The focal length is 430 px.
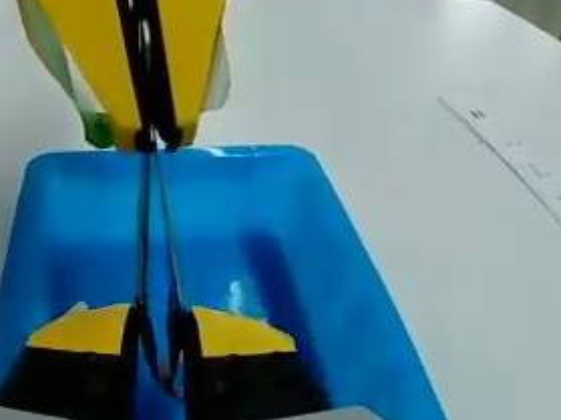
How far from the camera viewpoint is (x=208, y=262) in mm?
197

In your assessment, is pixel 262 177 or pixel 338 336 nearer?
pixel 338 336

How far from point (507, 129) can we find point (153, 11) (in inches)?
14.86

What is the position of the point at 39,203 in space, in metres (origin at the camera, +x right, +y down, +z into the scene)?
(-0.092, 0.001, 0.146)

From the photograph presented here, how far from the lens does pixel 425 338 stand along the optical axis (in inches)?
7.45

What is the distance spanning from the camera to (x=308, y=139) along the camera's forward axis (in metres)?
0.294

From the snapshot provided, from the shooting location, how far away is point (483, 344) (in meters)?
0.190

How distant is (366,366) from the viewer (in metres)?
0.139

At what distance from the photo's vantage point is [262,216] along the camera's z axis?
0.205m

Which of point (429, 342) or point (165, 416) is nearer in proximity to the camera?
point (165, 416)

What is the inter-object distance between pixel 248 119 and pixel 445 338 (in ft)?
0.650

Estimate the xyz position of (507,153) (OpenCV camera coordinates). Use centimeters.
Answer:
(20.0, -3.6, 33.0)

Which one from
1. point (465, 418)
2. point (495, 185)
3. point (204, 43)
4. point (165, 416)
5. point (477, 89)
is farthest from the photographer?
point (477, 89)

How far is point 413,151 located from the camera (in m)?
0.306

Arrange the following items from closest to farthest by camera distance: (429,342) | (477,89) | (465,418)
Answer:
1. (465,418)
2. (429,342)
3. (477,89)

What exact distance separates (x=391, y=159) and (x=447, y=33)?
1.308 ft

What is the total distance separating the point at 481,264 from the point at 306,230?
0.399ft

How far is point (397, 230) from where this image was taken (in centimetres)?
24.2

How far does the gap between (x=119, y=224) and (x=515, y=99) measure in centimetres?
44.4

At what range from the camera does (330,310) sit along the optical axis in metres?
0.164

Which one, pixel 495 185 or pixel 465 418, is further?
pixel 495 185

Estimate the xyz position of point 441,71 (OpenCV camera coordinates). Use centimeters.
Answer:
(19.0, -14.4, 44.3)

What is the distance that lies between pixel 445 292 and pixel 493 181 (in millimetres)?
127
